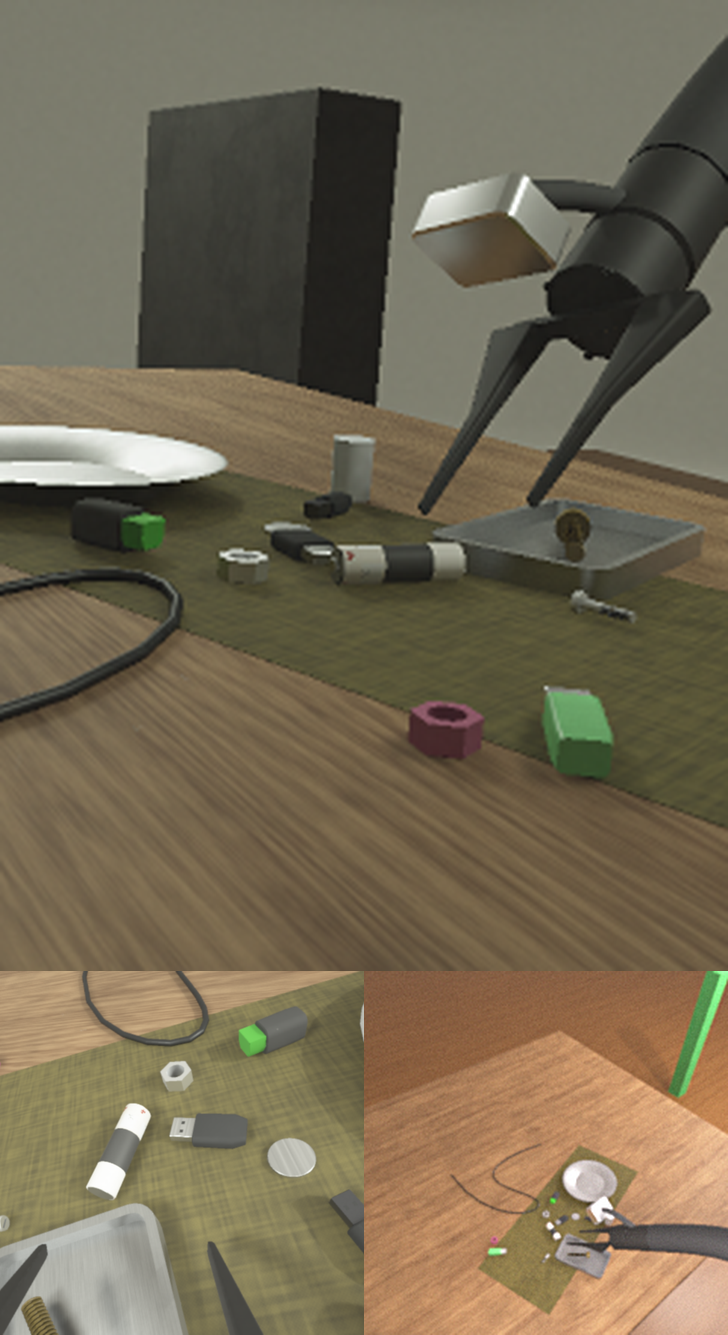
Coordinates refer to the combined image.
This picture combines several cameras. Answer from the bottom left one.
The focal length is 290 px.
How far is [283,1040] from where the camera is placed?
16.8 cm

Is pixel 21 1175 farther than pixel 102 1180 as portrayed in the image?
Yes

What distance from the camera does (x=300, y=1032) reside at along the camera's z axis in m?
0.168

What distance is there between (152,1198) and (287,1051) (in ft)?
0.382

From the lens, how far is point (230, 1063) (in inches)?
6.97

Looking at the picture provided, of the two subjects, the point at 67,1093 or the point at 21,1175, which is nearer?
the point at 21,1175

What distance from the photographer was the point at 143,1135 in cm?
15.9

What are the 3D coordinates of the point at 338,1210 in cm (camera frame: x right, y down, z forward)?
(5.9, 2.2, 11.3)

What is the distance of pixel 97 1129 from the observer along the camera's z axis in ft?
0.549

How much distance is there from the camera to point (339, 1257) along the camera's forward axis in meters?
0.110

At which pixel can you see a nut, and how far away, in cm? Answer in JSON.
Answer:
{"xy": [175, 1072], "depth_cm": 17.7}

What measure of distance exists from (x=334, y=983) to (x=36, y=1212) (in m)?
0.233

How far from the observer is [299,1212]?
12.1 centimetres

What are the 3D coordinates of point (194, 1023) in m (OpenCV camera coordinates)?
(0.009, -0.091, 0.206)

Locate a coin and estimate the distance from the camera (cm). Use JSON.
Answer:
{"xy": [291, 1157], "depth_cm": 13.3}

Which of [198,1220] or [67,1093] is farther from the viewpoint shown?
[67,1093]

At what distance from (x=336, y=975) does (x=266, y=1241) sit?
0.637 feet

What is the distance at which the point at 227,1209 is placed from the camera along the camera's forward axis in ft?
0.419

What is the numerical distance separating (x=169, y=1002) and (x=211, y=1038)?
6.1 centimetres

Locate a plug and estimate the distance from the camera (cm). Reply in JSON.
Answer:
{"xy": [211, 1130], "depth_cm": 14.2}

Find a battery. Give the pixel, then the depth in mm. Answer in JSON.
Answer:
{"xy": [119, 1152], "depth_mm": 139}
